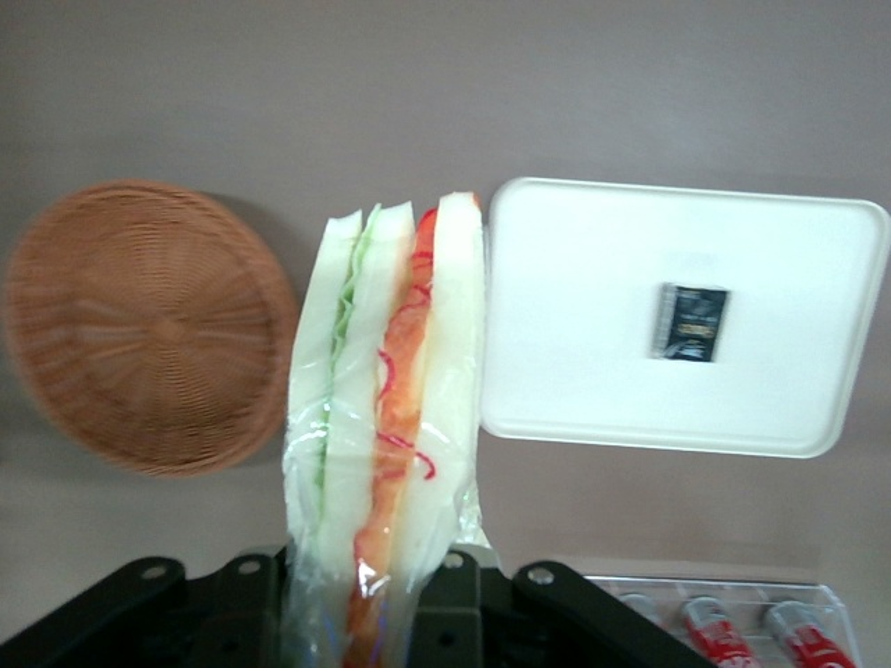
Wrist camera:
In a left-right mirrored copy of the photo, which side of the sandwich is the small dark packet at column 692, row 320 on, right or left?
left
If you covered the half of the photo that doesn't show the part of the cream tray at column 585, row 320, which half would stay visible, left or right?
right
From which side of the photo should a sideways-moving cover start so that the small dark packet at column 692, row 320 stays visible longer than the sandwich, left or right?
left
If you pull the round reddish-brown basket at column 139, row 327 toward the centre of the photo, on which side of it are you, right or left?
right
